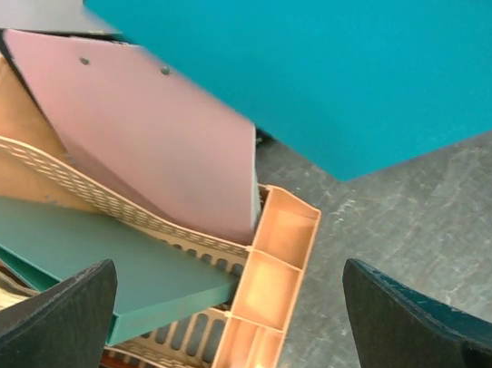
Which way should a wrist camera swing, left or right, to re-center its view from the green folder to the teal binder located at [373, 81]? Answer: right
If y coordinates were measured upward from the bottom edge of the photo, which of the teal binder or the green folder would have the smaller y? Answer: the green folder
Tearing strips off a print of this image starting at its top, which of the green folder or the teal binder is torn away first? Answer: the teal binder
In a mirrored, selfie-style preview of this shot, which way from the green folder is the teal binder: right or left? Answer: left
